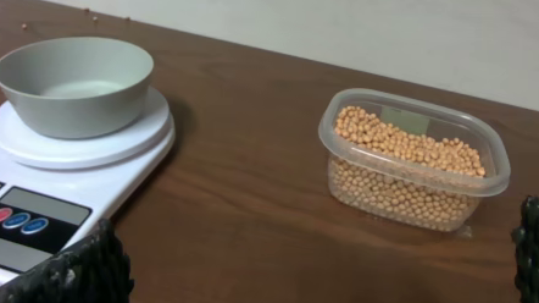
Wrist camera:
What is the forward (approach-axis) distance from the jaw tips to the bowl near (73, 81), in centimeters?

28.3

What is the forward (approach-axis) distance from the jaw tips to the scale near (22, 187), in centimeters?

16.8

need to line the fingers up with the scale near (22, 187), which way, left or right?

left

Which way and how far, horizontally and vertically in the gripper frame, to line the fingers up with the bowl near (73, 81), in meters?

left 0.229; down 0.060

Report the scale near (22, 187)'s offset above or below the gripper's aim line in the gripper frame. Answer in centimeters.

down 10.1

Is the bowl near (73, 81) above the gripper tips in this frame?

yes

